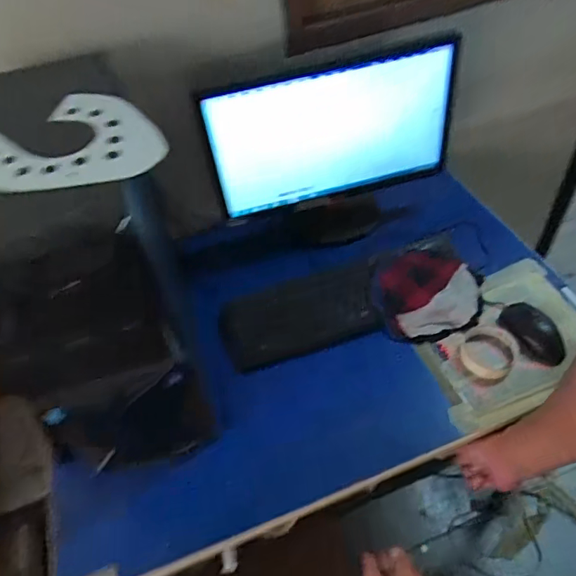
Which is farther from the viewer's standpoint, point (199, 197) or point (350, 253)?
point (350, 253)

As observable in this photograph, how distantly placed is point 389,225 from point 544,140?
25.58 inches

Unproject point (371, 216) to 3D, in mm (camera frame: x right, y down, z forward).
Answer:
(171, -146, 989)

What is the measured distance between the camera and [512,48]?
995 millimetres

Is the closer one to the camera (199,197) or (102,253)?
(102,253)

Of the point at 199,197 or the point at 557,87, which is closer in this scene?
the point at 199,197

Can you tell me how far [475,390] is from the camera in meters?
0.750

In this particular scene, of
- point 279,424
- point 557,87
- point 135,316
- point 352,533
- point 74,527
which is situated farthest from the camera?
point 352,533

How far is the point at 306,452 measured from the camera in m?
0.830

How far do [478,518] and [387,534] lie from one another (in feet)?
0.849

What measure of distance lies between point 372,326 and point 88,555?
0.539 metres

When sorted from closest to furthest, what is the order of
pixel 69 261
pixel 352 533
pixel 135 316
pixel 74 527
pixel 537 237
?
pixel 69 261 < pixel 135 316 < pixel 74 527 < pixel 352 533 < pixel 537 237

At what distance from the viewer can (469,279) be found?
0.864 m

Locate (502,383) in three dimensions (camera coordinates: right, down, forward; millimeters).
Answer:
(330, 146, 749)

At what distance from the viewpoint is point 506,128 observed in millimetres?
1202

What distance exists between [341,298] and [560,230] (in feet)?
4.953

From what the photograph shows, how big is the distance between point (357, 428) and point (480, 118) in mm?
742

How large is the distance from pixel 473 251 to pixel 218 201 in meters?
0.480

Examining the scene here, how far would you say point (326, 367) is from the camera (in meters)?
0.843

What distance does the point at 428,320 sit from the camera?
2.689 feet

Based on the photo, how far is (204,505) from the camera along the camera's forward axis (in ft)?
2.500

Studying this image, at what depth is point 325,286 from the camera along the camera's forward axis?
0.885 meters

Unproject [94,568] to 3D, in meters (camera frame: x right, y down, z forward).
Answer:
(-0.267, 0.388, 0.681)
